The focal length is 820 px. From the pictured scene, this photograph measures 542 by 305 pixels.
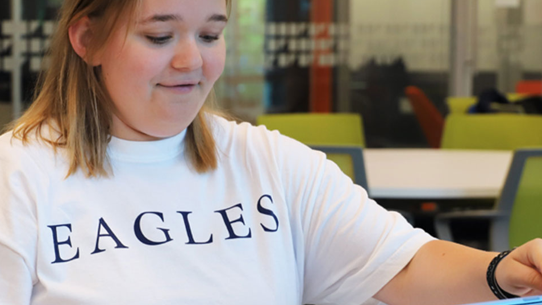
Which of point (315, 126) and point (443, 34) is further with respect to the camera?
point (443, 34)

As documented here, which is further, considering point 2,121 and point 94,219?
point 2,121

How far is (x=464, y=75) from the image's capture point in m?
7.59

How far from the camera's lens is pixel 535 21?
314 inches

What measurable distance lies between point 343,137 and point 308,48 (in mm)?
3050

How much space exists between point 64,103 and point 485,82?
6.99 m

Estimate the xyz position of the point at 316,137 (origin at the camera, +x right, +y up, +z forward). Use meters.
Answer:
(0.22, 0.07, 4.02)

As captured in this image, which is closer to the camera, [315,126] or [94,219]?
[94,219]

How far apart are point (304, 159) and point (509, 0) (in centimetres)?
687

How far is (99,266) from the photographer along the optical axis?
3.82ft

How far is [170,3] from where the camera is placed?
121 centimetres

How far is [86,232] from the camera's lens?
119cm

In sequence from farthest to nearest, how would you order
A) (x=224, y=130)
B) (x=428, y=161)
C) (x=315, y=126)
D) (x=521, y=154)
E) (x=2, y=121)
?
(x=2, y=121), (x=315, y=126), (x=428, y=161), (x=521, y=154), (x=224, y=130)

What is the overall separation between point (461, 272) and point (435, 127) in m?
5.00

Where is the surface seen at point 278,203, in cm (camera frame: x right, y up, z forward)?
(1, -8, 134)

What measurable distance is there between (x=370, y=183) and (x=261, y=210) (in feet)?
4.97

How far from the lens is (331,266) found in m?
1.37

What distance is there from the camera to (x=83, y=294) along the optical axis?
1.14 meters

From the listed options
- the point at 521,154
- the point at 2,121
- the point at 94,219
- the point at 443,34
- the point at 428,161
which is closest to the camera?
the point at 94,219

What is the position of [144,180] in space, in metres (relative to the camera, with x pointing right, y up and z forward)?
(-0.20, -0.04, 1.27)

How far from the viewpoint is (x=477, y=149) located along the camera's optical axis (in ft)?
13.2

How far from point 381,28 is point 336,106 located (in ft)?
2.58

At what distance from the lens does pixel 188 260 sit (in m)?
1.22
